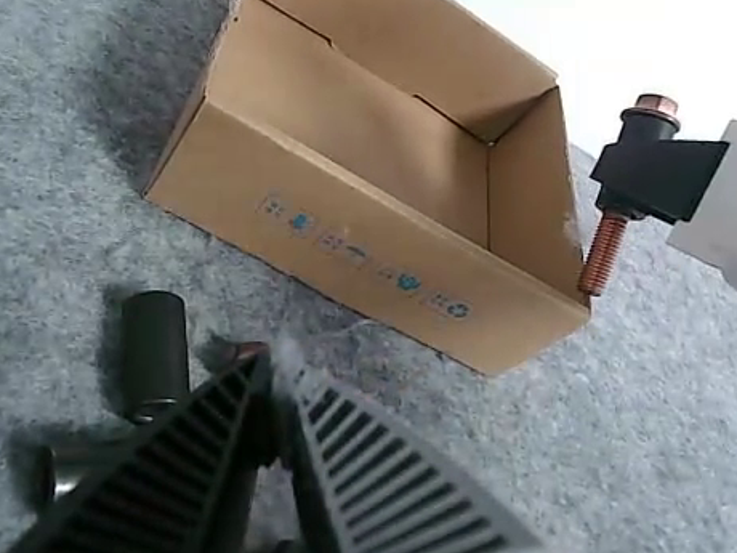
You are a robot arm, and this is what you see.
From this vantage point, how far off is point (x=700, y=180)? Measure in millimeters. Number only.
213

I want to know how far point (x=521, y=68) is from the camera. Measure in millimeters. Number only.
350

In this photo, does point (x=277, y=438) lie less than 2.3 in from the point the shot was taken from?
no

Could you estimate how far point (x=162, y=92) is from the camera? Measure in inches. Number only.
10.5

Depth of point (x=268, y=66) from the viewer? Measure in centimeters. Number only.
31.3

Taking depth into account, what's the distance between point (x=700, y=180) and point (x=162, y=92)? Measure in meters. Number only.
0.184

